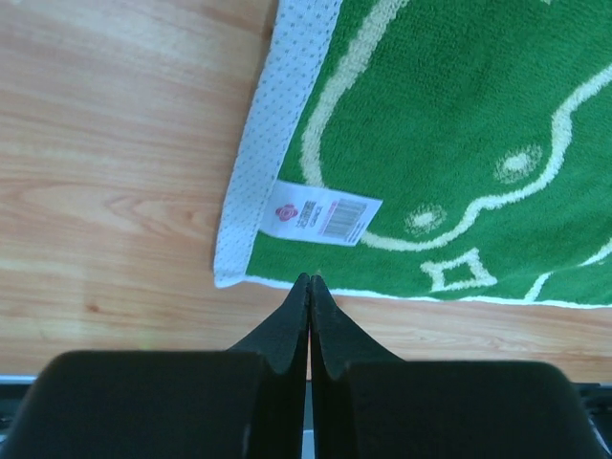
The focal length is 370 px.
**Depth-wise, the point at 457,50 or the point at 396,139: which comes first? Return JSON.**
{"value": "point at 457,50"}

**How much distance separates the camera from the point at 316,73? (Unit: cm) Return JSON.**
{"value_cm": 12}

**please estimate depth for the point at 377,355
(Unit: cm) Return JSON.**
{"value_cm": 3}

**The point at 330,183 or the point at 229,50: which one is nearer the camera? Return JSON.**
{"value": "point at 229,50"}

**I want to know how far the point at 574,101 is from the camera. (Unit: cm) Return JSON.**
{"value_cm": 14}

